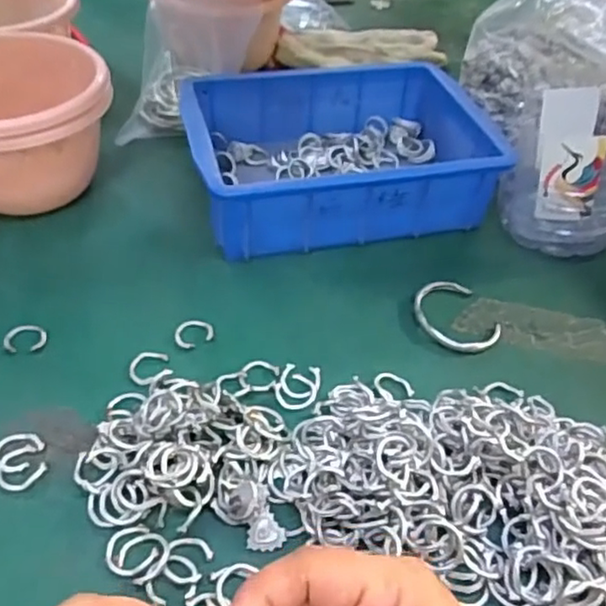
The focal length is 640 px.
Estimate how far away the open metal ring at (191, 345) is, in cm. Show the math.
Edges: (174, 334), (214, 334)
Physical size: about 2.8 cm
Apparent size = 214 - 174 = 40 px
Depth = focal length * physical size / apparent size = 640 * 2.8 / 40 = 44.8 cm
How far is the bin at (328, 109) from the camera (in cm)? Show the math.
Edges: (197, 172), (498, 132)
Physical size: about 26.0 cm
Apparent size = sqrt((498 - 197)^2 + (172 - 132)^2) = 304 px
Depth = focal length * physical size / apparent size = 640 * 26.0 / 304 = 54.7 cm
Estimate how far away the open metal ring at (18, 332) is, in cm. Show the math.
Edges: (2, 340), (47, 338)
Physical size: about 3.0 cm
Apparent size = sqrt((47 - 2)^2 + (340 - 338)^2) = 45 px
Depth = focal length * physical size / apparent size = 640 * 3.0 / 45 = 42.7 cm
